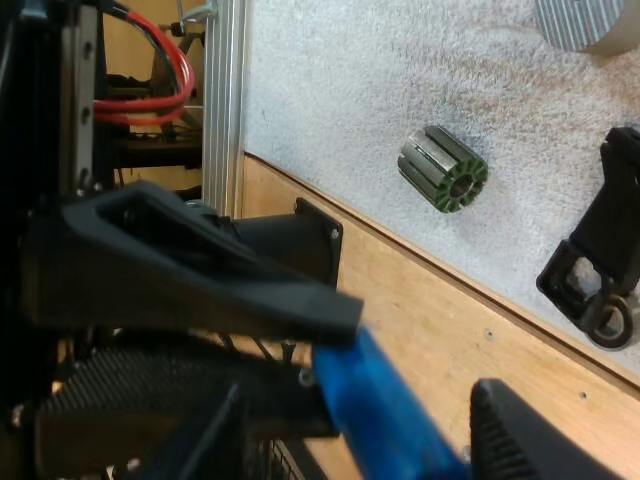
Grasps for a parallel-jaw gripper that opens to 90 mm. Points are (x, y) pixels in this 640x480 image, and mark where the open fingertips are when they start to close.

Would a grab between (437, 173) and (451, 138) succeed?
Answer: No

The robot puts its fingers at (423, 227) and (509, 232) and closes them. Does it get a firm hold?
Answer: No

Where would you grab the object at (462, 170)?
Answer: [[439, 106], [467, 229]]

